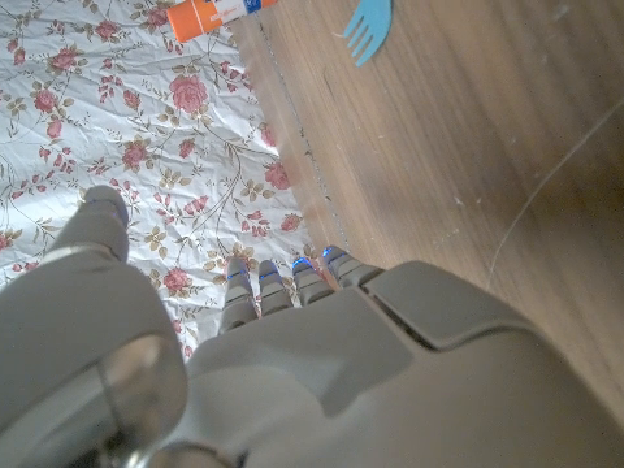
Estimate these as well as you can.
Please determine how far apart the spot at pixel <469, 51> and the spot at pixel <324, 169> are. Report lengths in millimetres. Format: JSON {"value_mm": 234}
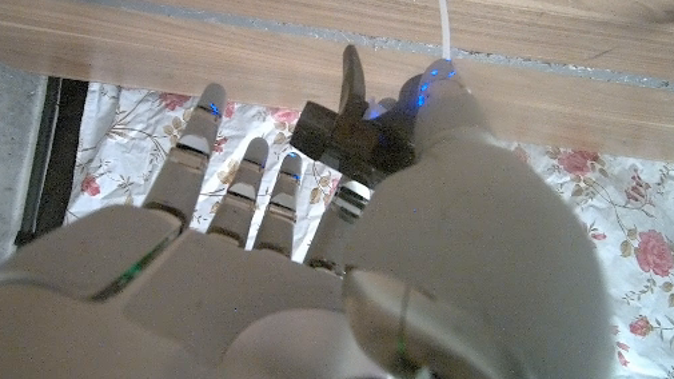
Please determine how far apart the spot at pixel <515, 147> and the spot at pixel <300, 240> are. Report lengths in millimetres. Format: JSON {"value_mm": 457}
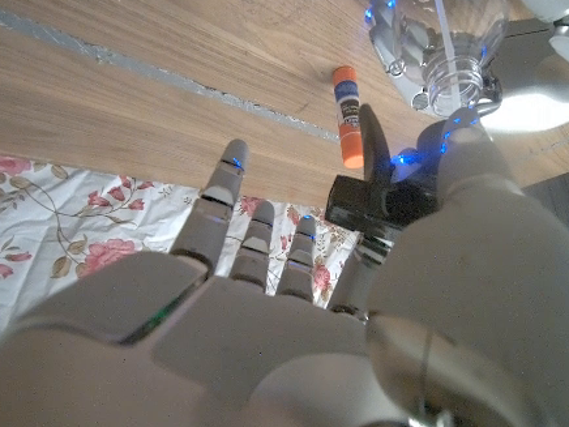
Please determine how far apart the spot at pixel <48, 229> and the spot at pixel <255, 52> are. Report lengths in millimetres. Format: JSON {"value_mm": 386}
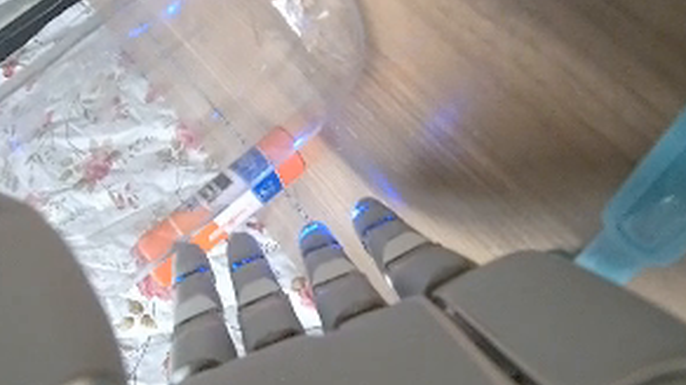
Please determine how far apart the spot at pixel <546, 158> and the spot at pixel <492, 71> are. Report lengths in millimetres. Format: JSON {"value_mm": 22}
